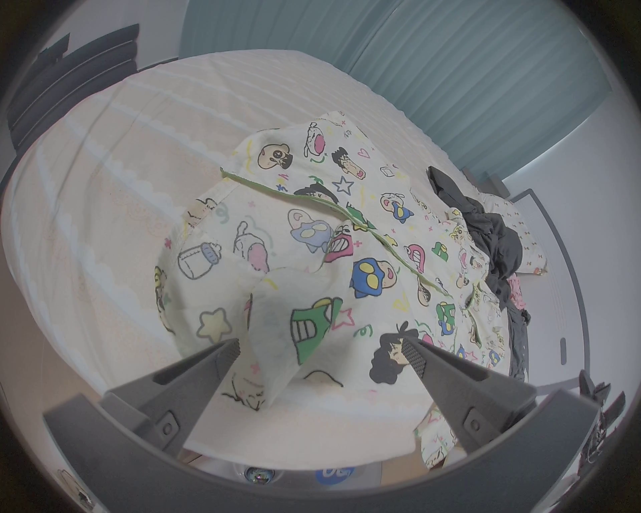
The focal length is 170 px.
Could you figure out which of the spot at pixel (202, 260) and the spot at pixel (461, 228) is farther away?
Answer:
I think the spot at pixel (461, 228).
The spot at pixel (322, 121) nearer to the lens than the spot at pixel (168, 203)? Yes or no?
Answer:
no
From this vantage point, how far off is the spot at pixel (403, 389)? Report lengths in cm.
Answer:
Around 13.8 cm.
